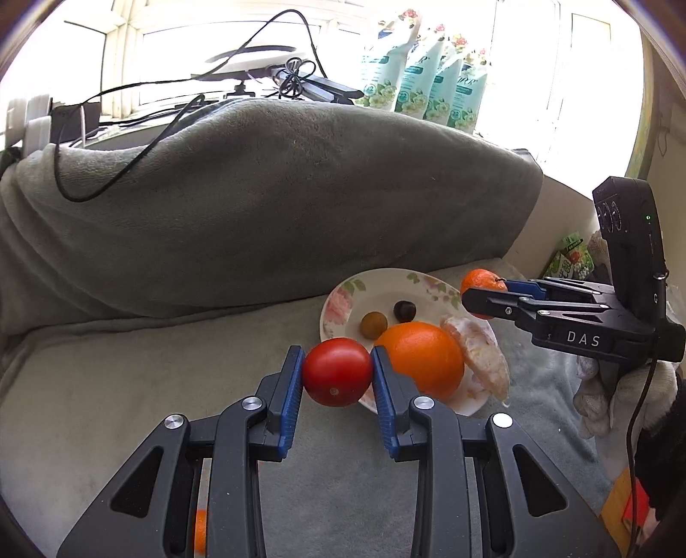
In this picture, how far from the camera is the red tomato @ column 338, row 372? 0.099m
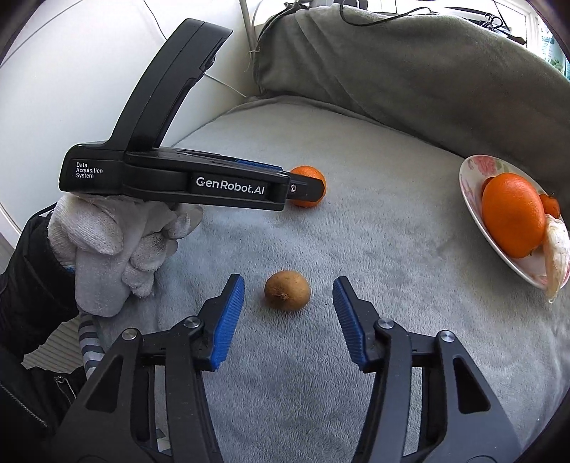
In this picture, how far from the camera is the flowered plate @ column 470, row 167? 0.166m
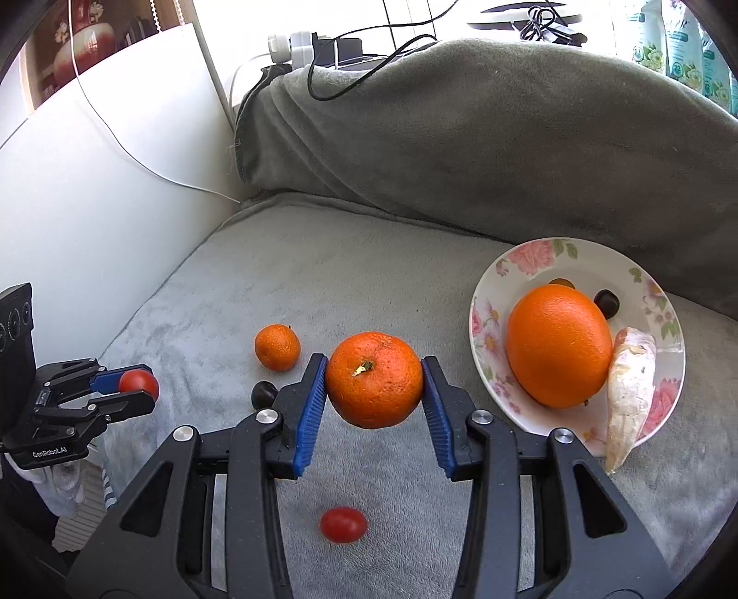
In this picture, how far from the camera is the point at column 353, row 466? 0.151m
